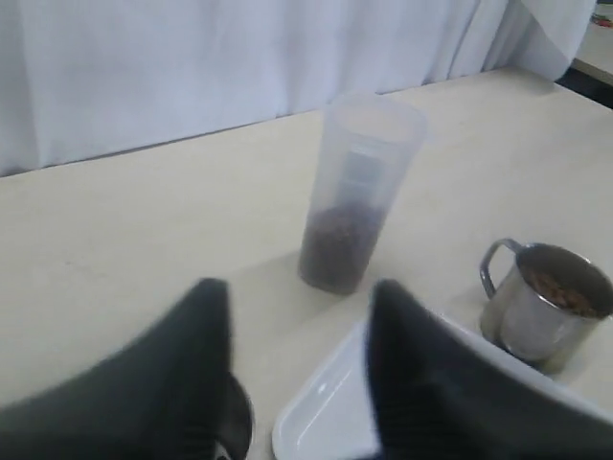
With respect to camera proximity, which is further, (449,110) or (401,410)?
(449,110)

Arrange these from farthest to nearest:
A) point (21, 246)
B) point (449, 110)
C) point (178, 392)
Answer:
point (449, 110)
point (21, 246)
point (178, 392)

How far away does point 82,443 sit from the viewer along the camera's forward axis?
0.050 m

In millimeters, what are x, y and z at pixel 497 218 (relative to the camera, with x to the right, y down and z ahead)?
(233, 12, 572)

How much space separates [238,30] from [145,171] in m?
0.197

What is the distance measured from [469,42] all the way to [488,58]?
0.112m

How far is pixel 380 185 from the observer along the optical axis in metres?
0.365

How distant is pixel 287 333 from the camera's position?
0.395 meters

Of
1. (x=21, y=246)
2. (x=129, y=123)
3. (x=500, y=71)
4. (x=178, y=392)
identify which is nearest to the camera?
(x=178, y=392)

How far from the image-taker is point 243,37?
1.865 feet

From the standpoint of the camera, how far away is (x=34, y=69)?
0.449 metres

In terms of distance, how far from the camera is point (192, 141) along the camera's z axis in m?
0.612

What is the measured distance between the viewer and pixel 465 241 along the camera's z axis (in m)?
0.528

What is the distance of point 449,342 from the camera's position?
86 millimetres

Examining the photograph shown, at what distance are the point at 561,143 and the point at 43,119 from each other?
73.5 cm

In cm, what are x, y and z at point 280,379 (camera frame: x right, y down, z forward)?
(-1.8, 13.0, 36.0)

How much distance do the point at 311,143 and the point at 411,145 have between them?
0.317 m

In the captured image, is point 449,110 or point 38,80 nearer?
point 38,80

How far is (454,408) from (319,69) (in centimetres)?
65.8

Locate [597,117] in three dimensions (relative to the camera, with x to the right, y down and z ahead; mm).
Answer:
(539, -168, 878)

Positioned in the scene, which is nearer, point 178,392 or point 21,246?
point 178,392

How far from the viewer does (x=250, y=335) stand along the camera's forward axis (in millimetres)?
388

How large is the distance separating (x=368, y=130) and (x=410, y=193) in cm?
25.7
